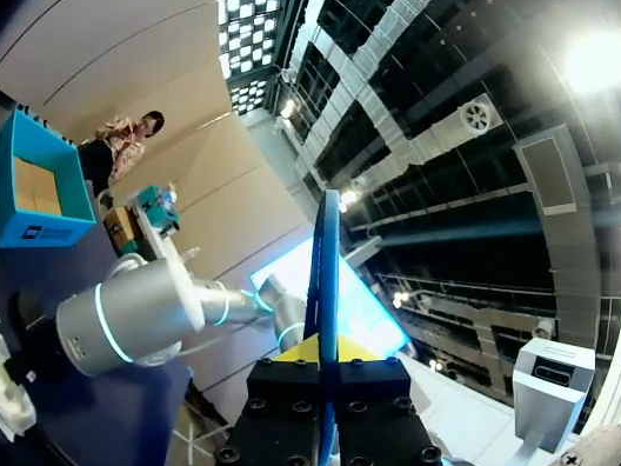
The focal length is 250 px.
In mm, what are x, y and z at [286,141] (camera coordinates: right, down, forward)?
(-815, -2942, 7662)

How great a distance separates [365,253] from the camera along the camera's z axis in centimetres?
647.9

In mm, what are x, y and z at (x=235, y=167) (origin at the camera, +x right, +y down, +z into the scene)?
(-761, -657, 2381)

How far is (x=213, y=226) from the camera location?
2205 millimetres

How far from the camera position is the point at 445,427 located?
5.375 ft

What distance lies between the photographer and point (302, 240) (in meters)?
2.27

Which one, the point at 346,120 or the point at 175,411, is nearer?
the point at 175,411

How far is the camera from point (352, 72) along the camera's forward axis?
158.41 inches

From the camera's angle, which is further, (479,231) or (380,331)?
(479,231)

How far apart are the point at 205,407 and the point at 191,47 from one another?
10.744ft

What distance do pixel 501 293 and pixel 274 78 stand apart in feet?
26.46

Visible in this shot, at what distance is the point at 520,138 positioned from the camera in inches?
94.13

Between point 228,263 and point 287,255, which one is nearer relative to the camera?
point 287,255

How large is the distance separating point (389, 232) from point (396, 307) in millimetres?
2626

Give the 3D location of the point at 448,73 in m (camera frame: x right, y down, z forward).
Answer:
(2.026, -2.463, 2.775)

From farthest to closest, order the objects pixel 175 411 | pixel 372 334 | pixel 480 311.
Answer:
pixel 480 311 → pixel 372 334 → pixel 175 411

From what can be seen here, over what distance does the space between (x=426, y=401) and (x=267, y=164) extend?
2.97m

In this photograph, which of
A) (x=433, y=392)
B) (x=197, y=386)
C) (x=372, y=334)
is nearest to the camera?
(x=372, y=334)

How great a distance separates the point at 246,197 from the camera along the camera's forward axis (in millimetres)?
2321

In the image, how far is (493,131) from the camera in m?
2.77

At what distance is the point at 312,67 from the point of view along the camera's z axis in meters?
5.11

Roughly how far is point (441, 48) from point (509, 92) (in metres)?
1.22

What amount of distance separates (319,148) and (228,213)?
4.89m
